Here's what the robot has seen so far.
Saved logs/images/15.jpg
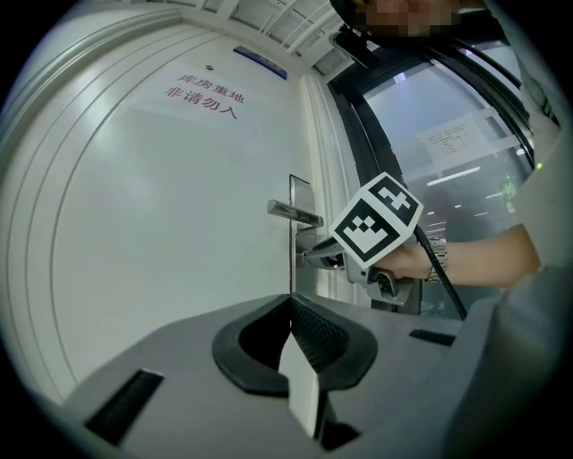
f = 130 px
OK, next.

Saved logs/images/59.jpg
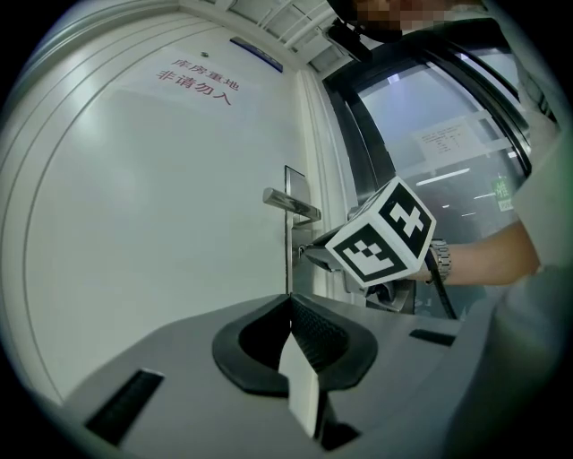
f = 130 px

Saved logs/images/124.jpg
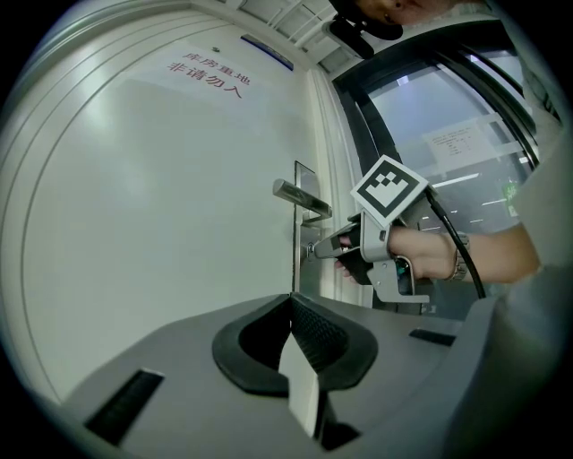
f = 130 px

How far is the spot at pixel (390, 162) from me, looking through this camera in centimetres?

Roughly 12 centimeters from the viewpoint.

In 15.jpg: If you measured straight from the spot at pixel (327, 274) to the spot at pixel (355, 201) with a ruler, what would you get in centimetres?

23 centimeters

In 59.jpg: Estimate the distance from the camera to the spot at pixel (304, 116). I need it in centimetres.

Depth: 41 centimeters.

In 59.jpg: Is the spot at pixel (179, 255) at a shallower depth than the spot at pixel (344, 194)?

yes

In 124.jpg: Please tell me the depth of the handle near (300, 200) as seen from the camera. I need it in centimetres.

Roughly 19 centimeters from the viewpoint.

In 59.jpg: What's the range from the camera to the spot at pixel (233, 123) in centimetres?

The spot at pixel (233, 123) sits about 22 centimeters away.

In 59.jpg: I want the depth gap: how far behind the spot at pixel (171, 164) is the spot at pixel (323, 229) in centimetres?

Around 16 centimeters, I think.

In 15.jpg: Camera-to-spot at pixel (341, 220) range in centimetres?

Maybe 14 centimeters.

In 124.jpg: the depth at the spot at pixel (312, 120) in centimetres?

Maybe 38 centimeters.

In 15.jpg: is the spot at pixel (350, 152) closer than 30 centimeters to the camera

no

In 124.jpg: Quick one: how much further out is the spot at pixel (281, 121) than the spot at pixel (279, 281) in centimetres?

The spot at pixel (281, 121) is 7 centimeters farther back.

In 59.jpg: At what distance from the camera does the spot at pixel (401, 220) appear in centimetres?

9 centimeters.

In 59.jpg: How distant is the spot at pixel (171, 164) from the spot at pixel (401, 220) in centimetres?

My estimate is 27 centimeters.

